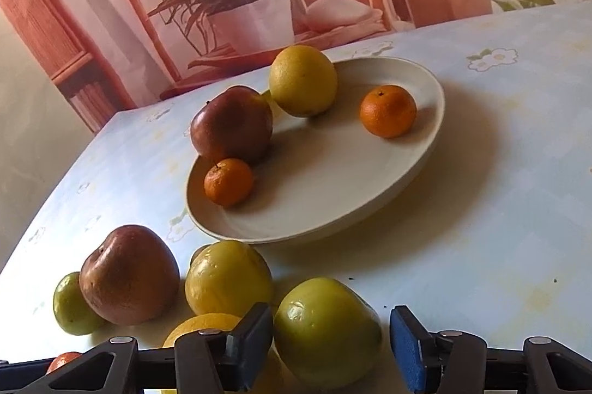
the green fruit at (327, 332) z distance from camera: 13.0 cm
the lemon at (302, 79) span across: 5.3 cm
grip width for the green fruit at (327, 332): 4.0 cm
